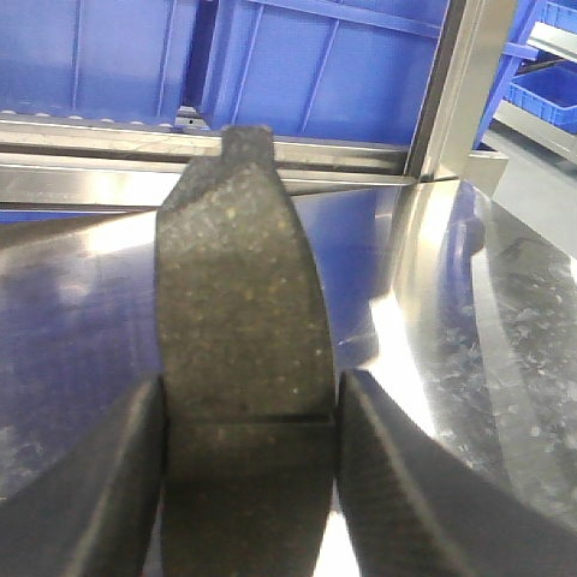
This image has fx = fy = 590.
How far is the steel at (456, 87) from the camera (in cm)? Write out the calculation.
Physical size ≈ 7.1 cm
Edges: (431, 80), (487, 96)
Size in pixels = √((487 - 431)² + (96 - 80)²) = 58 px
Distance from the camera = focal length · physical size / size in pixels = 590 · 7.1 / 58 = 72.2 cm
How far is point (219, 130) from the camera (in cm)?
71.8
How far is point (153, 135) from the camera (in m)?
0.638
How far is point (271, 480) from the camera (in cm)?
11.0
